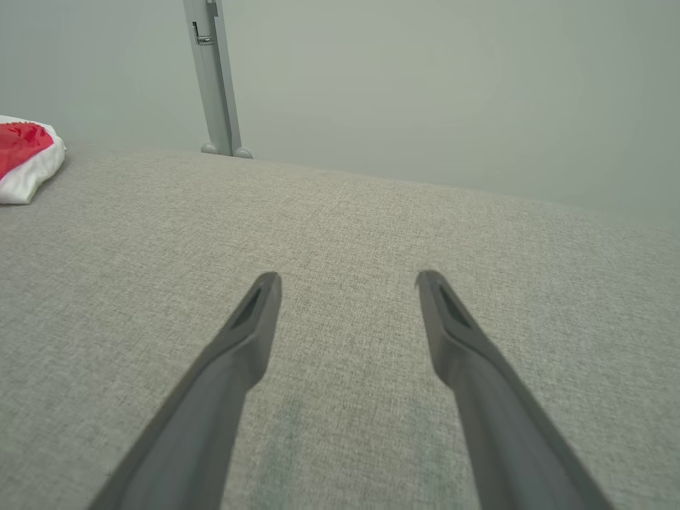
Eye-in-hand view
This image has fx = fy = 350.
The difference in camera distance, the surface at (601, 95) minus the surface at (573, 239), is 227 mm.
Measured point to point, the surface at (601, 95) and the surface at (260, 338) are 574 mm apart.
The range offset of the surface at (411, 116) beyond the surface at (260, 338) is 465 mm.
For the surface at (444, 331) versus the surface at (227, 93), the deeper object is the surface at (227, 93).
The surface at (444, 331) and the surface at (227, 93) are 652 mm apart.
